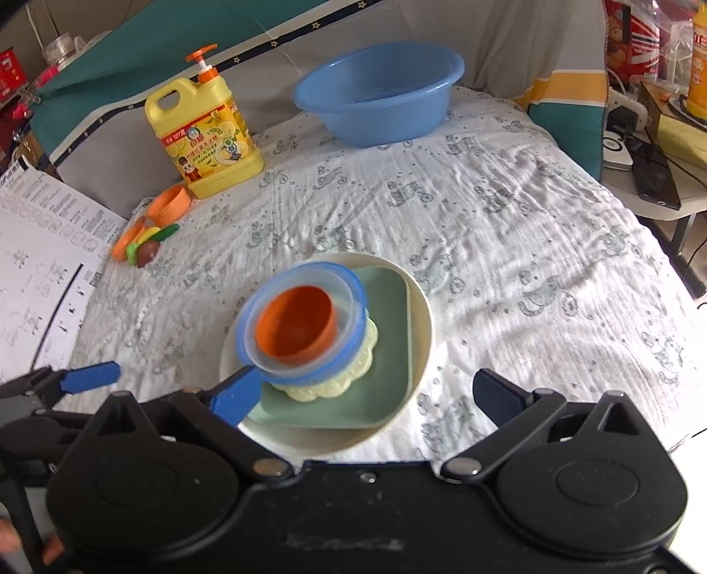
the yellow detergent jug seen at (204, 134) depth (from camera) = 45 cm
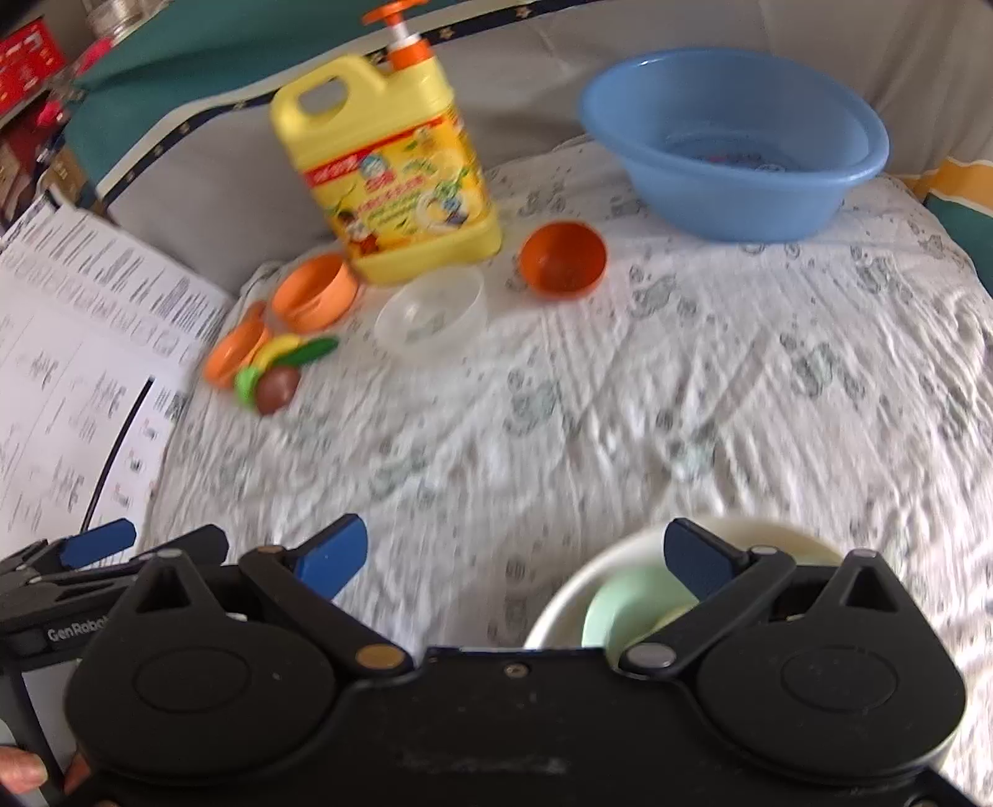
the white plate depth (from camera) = 21 cm
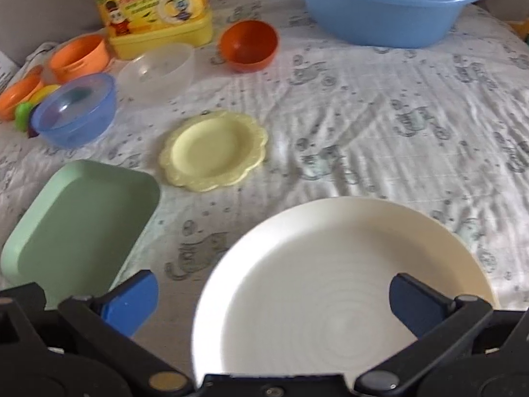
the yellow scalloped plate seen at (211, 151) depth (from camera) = 33 cm
